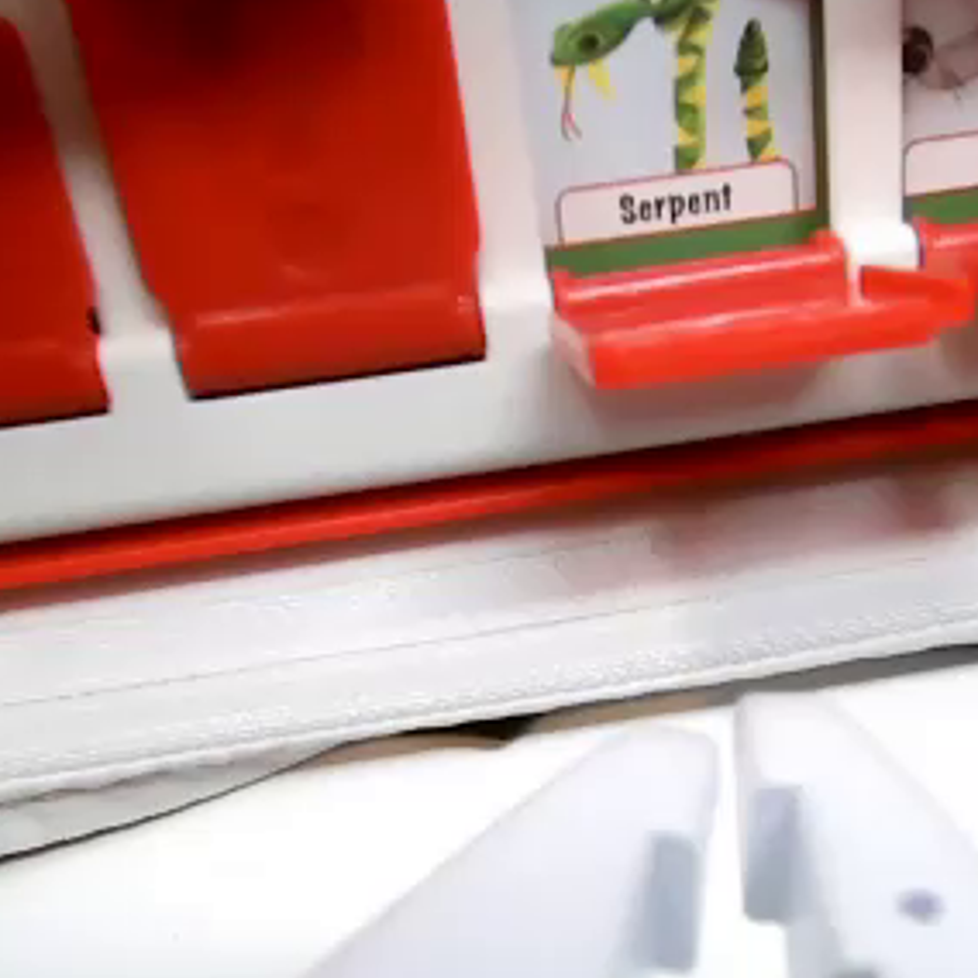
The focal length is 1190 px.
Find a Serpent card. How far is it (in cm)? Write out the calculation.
Location: (659, 1)
Opposite edges: (522, 85), (816, 44)
Span in the image = sqrt((816 - 522)^2 + (85 - 44)^2) = 297 px
Real span ≈ 2.6 cm
Depth = focal length * real span / span in the image = 1190 * 2.6 / 297 = 10.4 cm
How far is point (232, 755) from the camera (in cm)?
11.5
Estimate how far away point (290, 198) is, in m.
0.097
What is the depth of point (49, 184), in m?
0.095
